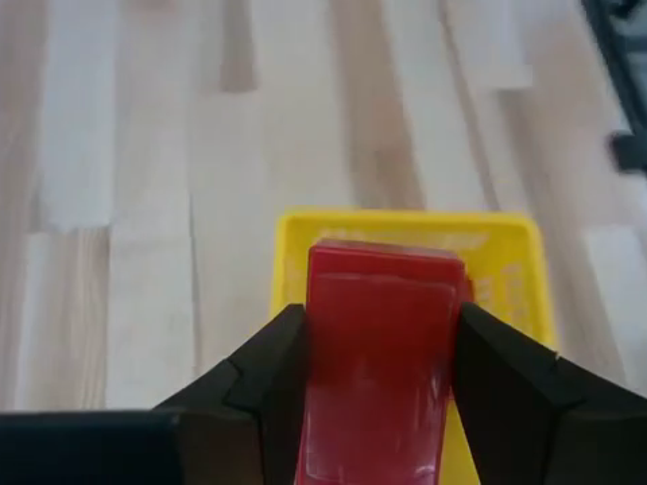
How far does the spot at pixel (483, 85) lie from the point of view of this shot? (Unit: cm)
The depth is 28.3 centimeters.
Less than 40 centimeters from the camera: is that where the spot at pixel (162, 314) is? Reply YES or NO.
YES.
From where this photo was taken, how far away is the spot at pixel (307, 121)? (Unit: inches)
Roughly 10.7 inches.
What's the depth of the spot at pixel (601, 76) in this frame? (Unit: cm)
I'd estimate 28.7 centimeters.
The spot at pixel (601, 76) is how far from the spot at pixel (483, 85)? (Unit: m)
Somewhere around 0.084 meters.
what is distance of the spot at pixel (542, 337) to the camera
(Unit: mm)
It's roughly 173 millimeters from the lens.
